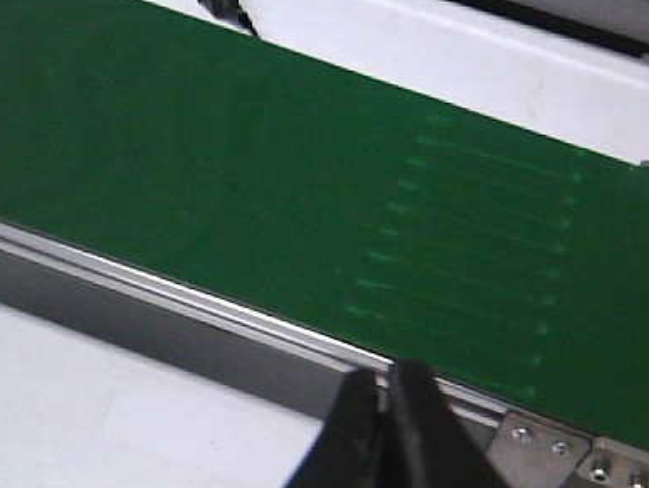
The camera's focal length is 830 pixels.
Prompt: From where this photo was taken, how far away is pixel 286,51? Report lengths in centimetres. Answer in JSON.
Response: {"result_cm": 41.1}

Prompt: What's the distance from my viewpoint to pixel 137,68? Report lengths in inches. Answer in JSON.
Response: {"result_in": 15.6}

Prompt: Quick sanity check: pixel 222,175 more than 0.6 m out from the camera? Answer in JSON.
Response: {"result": false}

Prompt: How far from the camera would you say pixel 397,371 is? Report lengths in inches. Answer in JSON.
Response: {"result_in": 4.4}

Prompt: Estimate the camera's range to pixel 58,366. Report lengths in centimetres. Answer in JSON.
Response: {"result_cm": 38.3}

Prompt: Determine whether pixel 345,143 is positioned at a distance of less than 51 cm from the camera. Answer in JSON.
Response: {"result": true}

